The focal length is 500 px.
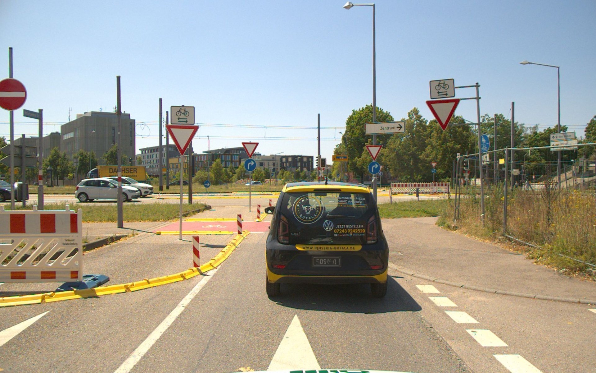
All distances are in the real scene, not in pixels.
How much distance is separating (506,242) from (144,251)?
760 centimetres

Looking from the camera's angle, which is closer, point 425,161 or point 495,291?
point 495,291

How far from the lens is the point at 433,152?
7890 cm

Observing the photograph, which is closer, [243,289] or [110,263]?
[243,289]

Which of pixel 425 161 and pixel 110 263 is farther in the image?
pixel 425 161

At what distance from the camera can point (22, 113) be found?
9969 mm

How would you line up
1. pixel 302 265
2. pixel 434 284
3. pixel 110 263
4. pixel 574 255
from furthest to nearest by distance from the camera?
pixel 110 263 > pixel 574 255 > pixel 434 284 > pixel 302 265

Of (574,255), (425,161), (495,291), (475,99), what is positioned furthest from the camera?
(425,161)

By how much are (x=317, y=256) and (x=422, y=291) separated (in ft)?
6.08

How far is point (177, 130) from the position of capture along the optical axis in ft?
42.7

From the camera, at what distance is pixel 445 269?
8.53m

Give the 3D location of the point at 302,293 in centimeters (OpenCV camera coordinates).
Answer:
(0, 129, 618)

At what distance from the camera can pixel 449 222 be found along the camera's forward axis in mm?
14456

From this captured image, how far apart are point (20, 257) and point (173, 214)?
10.2 metres

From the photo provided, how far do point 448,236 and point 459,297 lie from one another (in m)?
5.88

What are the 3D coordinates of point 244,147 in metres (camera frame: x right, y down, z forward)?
(-2.87, -1.69, 24.52)

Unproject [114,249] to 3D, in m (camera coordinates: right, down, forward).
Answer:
(-4.16, 1.38, 11.03)

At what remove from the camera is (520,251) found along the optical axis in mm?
9304

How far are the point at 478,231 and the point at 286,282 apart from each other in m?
7.34

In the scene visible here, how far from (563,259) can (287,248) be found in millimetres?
4945

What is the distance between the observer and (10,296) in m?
6.50

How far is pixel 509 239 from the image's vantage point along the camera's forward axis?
1059 cm

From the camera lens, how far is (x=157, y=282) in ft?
24.6
